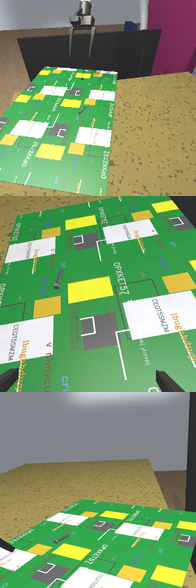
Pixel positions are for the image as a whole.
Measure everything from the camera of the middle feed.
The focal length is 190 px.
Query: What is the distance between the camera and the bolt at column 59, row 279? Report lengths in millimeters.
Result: 328 millimeters.
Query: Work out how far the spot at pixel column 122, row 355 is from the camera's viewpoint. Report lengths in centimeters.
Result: 23.8 centimeters.
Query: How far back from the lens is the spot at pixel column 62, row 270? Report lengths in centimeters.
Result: 34.3 centimeters.
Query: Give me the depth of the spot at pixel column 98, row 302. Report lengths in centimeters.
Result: 29.4 centimeters.
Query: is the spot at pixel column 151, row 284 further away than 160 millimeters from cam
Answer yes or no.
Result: Yes.
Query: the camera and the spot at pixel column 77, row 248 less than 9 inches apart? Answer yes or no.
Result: No.
